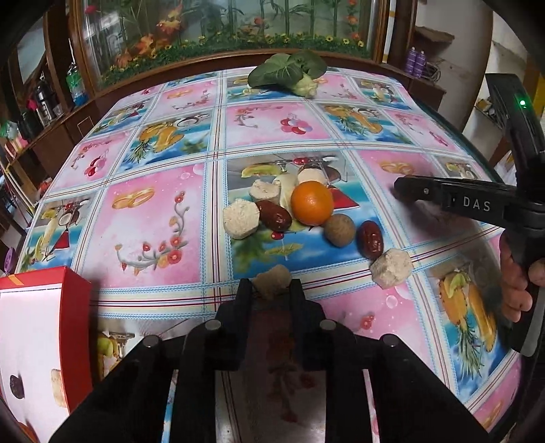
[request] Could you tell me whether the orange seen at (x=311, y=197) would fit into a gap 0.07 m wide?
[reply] Yes
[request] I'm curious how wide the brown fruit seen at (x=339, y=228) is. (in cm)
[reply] 2.2 cm
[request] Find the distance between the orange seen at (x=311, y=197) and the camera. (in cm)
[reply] 14.0 cm
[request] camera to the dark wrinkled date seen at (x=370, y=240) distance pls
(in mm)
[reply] 134 mm
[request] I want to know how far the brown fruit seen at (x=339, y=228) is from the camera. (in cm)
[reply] 13.5 cm
